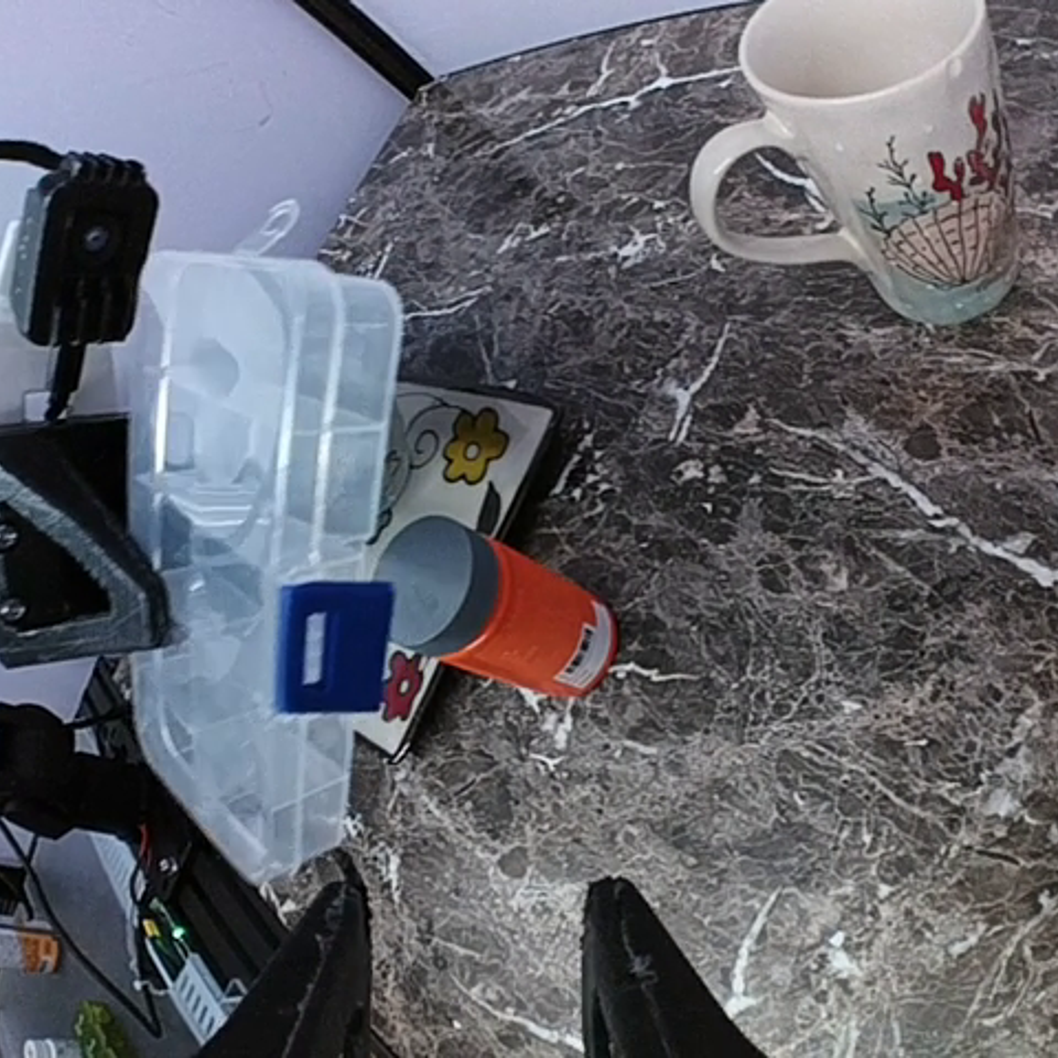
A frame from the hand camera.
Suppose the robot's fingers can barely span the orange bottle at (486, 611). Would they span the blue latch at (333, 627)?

yes

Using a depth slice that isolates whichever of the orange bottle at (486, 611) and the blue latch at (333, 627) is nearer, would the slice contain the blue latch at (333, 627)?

yes

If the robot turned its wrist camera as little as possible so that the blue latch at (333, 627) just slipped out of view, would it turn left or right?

right

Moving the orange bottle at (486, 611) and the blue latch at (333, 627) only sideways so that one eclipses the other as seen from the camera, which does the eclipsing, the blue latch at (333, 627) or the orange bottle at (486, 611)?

the blue latch

